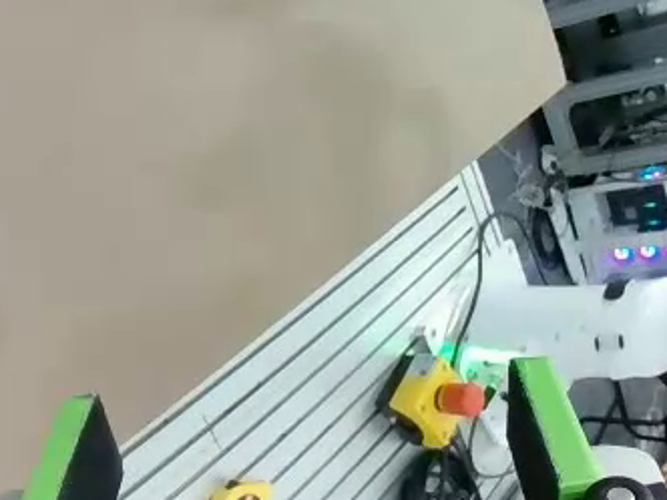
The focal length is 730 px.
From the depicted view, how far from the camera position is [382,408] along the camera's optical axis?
806 millimetres

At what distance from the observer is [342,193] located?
58.0cm

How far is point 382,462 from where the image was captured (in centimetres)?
80.5

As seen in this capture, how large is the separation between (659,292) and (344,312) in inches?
13.99

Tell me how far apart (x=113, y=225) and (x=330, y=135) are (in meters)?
0.209

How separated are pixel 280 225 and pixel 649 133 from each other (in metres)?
2.411

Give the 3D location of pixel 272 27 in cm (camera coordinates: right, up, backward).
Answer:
(-4.6, 16.8, -53.4)

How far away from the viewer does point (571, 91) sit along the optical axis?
8.658 ft

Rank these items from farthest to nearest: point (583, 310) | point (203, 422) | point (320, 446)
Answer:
1. point (583, 310)
2. point (320, 446)
3. point (203, 422)

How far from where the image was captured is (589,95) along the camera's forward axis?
2.579 m

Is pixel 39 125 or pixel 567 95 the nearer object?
pixel 39 125

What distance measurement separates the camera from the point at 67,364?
1.326 ft

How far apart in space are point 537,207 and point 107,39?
8.114ft

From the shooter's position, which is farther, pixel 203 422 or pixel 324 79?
pixel 203 422

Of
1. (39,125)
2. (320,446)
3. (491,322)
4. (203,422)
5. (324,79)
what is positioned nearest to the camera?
(39,125)

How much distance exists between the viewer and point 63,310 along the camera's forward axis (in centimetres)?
40.4

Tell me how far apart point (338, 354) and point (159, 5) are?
42.7 cm

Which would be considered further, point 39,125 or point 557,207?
point 557,207

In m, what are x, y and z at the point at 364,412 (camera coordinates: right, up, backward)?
(0.035, -0.179, -0.790)

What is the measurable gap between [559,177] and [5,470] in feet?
8.834

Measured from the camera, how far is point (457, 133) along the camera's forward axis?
70.5cm

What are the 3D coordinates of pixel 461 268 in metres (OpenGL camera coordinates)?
(0.164, -0.024, -0.929)

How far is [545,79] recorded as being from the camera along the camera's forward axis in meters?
0.859
